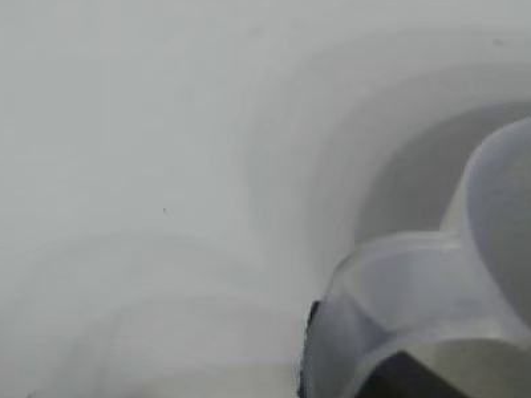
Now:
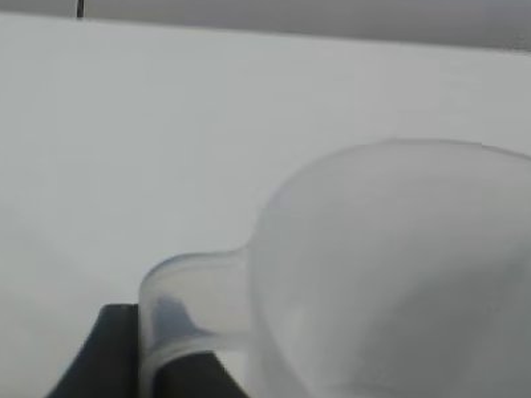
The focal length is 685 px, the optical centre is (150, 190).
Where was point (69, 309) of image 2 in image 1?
[14, 345]
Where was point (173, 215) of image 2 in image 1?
[106, 196]
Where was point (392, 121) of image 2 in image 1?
[307, 36]
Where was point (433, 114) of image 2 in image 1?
[345, 19]
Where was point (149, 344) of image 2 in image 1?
on the gripper
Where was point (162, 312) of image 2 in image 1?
on the gripper
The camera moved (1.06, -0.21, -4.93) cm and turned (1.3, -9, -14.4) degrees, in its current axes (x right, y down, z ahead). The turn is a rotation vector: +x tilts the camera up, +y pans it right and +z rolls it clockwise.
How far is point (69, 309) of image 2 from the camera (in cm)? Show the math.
In image 1: (14, 345)
Lens distortion: small
Corrected for the turn = (14, 345) rotated by (-1.3, 9, 14.4) degrees = (87, 333)
Shift in y = 333 − 309 = 24 px
Pixels from centre = 333 − 190 = 143 px
Depth = (focal length × move down − pixels from centre × move ahead) / shift = (685 × (-0.21) − 143 × (-4.93)) / 24 = (-143.85 − (-704.99)) / 24 = 561.14 / 24 = 23.4 cm
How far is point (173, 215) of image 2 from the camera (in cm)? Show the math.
In image 1: (106, 196)
Lens distortion: small
Corrected for the turn = (106, 196) rotated by (-1.3, 9, 14.4) degrees = (211, 214)
Shift in x = 211 − 173 = 38 px
Pixels from centre = 211 − 150 = 61 px
Depth = (focal length × move right − pixels from centre × move ahead) / shift = (685 × 1.06 − 61 × (-4.93)) / 38 = (726.1 − (-300.73)) / 38 = 1026.83 / 38 = 27.0 cm
